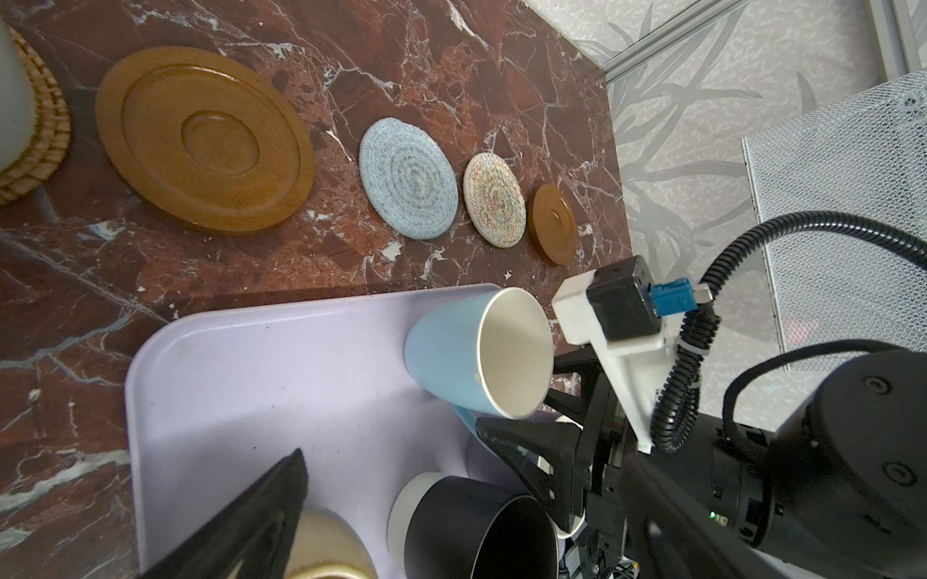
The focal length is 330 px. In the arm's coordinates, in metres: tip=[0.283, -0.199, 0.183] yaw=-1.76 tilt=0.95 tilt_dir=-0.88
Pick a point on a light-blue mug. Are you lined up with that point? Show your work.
Light-blue mug: pixel (441, 351)
Spot straight below the gripper: (287, 414)
Gap right in the picture: about 0.077 m
Gap up in the picture: about 0.038 m
Picture right, in the arm's axes = (cos(yaw), sin(yaw)) = (cos(-1.76), sin(-1.76)) = (-0.188, -0.982)
Picture up, in the arm's axes = (-sin(yaw), cos(yaw)) = (0.982, -0.188)
Move = gap right * picture right + gap up * picture up = 0.077 * (-0.188, -0.982) + 0.038 * (0.982, -0.188) = (0.023, -0.083) m
Target = tip + move = (0.283, -0.199) + (0.023, -0.083) = (0.306, -0.282) m
Length of the move = sqrt(0.023^2 + (-0.083)^2) = 0.086 m
Lined up (within 0.02 m)? 0.086 >= 0.02, so no
